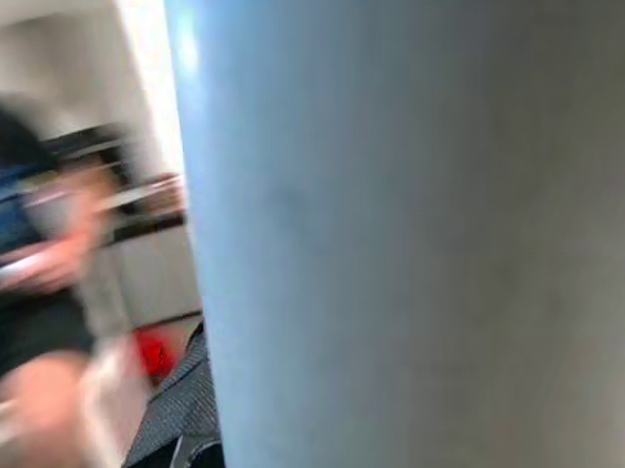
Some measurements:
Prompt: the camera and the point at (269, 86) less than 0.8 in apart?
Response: No.

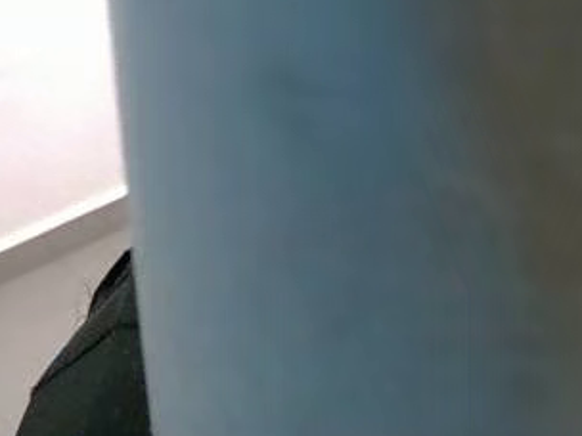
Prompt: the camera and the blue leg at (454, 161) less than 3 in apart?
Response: Yes.

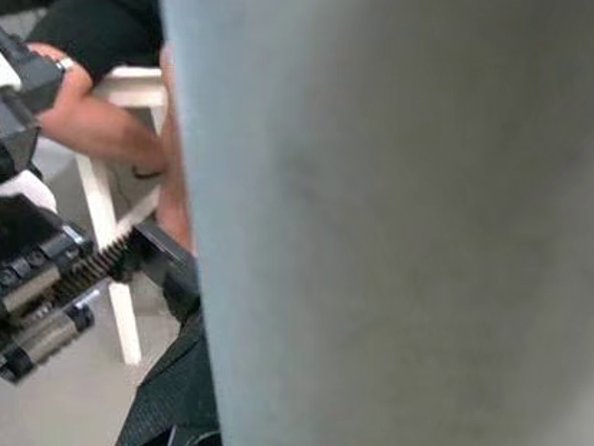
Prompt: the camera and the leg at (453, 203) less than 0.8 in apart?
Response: No.

